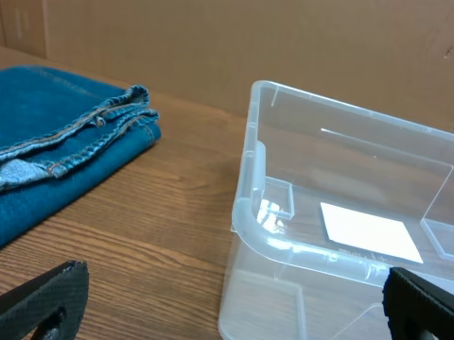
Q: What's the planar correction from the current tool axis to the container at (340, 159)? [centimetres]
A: 14.2 centimetres to the right and 9.6 centimetres down
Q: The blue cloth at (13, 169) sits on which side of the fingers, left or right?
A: Left
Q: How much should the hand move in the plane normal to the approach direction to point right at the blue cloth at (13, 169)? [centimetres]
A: 19.4 centimetres to the left and 4.4 centimetres down
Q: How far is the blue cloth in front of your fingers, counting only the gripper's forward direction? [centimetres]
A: 16.9 centimetres
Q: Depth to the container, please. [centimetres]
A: 41.4 centimetres
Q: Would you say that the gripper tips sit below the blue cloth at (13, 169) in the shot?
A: Yes
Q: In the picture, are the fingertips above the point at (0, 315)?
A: Yes
